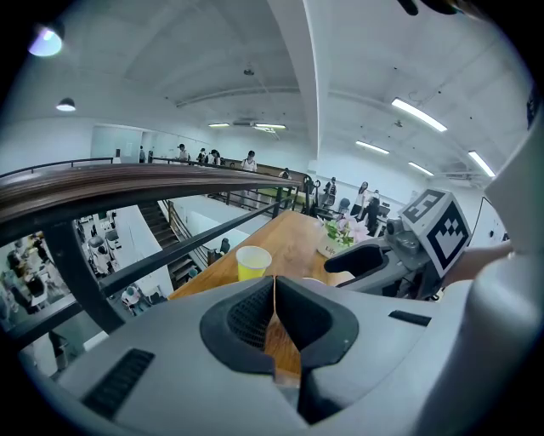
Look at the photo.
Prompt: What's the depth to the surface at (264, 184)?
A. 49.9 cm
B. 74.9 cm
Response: B

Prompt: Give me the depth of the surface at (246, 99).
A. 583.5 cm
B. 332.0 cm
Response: B

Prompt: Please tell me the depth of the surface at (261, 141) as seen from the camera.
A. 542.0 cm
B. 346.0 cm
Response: A

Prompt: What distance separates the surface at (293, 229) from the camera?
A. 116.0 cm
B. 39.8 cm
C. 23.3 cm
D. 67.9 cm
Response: D

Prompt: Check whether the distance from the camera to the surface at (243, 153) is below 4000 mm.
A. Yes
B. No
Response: B

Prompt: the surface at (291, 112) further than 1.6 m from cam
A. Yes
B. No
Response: A

